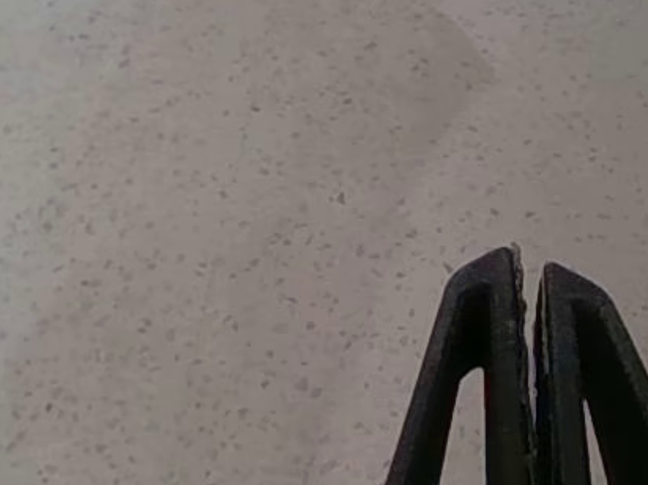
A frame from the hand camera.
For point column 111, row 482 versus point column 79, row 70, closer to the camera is point column 111, row 482.
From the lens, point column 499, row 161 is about 39.0cm away.
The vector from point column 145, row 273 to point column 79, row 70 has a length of 10.9cm.
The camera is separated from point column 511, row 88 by 41.3cm.
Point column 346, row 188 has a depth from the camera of 38.6cm.
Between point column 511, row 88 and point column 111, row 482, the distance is 21.7cm.
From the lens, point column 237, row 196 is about 38.7cm away.
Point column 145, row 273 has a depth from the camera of 36.8cm.
